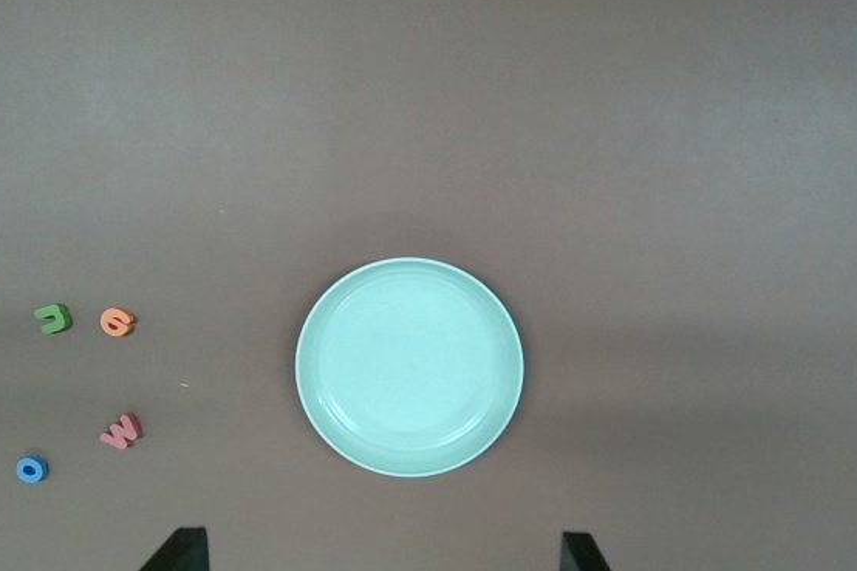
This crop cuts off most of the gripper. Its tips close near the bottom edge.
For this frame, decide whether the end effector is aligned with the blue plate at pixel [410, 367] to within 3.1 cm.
Yes

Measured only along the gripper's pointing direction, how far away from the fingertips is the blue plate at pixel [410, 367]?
About 37.7 cm.

